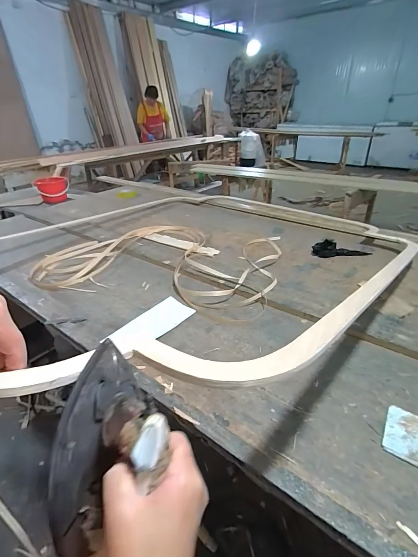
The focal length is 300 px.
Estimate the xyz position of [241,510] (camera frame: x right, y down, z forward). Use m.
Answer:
(0.123, 0.875, 1.121)

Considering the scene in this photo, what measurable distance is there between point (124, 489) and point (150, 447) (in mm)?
32

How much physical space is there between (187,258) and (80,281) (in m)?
0.360

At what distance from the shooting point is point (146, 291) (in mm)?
917

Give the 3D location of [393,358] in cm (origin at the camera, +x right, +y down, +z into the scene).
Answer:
(39.5, 17.1, 63.8)

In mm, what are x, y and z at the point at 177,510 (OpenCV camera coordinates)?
(-22, 166, 213)

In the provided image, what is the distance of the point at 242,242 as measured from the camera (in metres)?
1.225

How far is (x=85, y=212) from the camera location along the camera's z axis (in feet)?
5.664

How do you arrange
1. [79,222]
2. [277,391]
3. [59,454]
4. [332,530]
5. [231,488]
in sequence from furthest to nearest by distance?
[79,222], [231,488], [277,391], [332,530], [59,454]

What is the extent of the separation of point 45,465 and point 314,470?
1327 millimetres

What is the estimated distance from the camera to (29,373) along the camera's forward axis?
0.977 ft

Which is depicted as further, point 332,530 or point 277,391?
point 277,391

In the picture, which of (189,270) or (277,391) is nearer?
(277,391)

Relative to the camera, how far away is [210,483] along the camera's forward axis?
120.7cm

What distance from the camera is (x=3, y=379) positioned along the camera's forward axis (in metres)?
0.290

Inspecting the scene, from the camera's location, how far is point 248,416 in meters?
0.531

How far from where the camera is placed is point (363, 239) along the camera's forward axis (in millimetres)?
1253

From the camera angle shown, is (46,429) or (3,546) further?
(46,429)

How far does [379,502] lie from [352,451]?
0.071m

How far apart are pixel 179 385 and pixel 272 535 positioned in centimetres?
87.8

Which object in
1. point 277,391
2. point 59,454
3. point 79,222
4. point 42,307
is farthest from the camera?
point 79,222

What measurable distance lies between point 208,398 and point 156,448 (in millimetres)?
347

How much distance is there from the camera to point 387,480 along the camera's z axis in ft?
1.421
